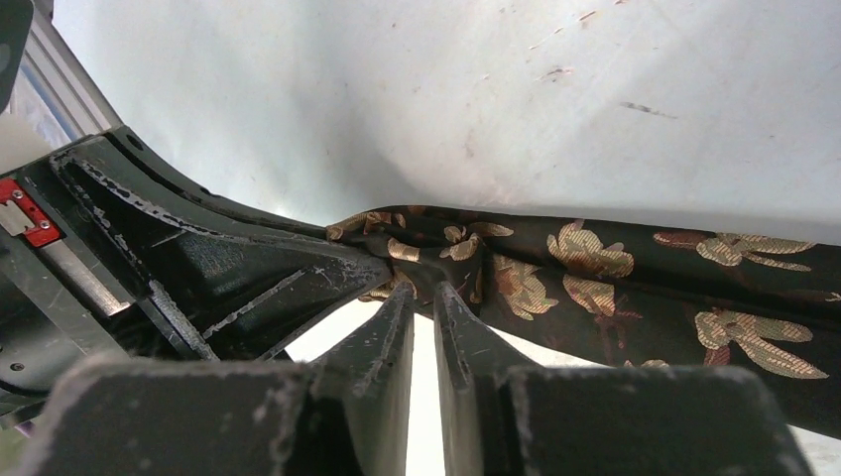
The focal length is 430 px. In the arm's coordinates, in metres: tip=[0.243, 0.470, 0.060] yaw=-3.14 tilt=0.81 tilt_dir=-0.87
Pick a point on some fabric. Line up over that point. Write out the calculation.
Fabric: at (620, 293)
Going straight down, the gripper lands at: (455, 269)
Gap right in the image ~ 0.059 m
Gap up in the image ~ 0.000 m
Image right, in the arm's axes = (cos(yaw), sin(yaw)) = (cos(-3.14), sin(-3.14)) = (-1.000, -0.002)
Image up, in the arm's axes = (-sin(yaw), cos(yaw)) = (0.002, -1.000)
Move = gap right * image right + gap up * image up = 0.059 * (-1.000, -0.002) + 0.000 * (0.002, -1.000) = (-0.059, 0.000) m
New position = tip + move = (0.243, 0.470) + (-0.059, 0.000) = (0.184, 0.470) m
Distance to move = sqrt((-0.059)**2 + 0.000**2) = 0.059 m
Lined up to begin with (within 0.02 m)? 0.059 >= 0.02, so no
